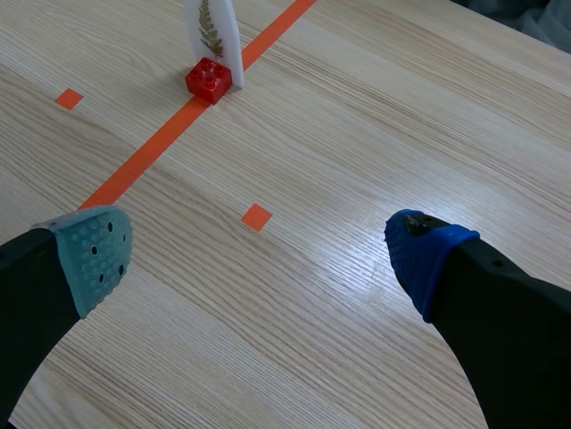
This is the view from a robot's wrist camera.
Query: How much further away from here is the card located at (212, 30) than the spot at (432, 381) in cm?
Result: 4
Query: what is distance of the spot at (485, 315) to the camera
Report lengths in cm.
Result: 8
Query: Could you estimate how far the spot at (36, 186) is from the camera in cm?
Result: 29
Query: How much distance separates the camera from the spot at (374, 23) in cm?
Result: 43
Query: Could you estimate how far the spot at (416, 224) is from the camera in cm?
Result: 10
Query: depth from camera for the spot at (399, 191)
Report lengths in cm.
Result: 33
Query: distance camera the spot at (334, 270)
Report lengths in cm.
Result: 29
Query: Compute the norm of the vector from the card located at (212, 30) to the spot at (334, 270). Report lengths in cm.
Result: 23
